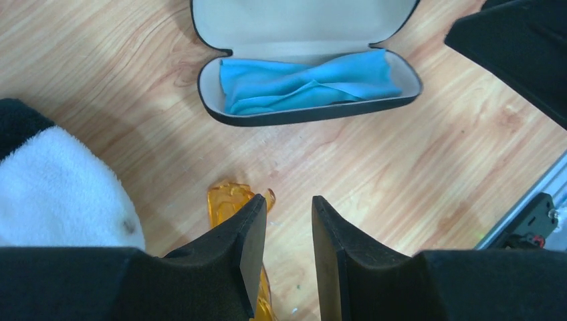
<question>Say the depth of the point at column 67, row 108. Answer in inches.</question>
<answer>6.9</answer>
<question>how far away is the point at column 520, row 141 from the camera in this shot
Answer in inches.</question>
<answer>13.6</answer>
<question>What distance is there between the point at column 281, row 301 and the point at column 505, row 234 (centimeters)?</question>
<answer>31.0</answer>
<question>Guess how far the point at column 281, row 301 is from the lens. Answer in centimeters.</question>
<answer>27.0</answer>
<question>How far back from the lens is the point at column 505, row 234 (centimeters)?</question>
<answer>37.3</answer>
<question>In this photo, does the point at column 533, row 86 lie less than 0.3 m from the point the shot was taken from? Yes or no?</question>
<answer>Yes</answer>
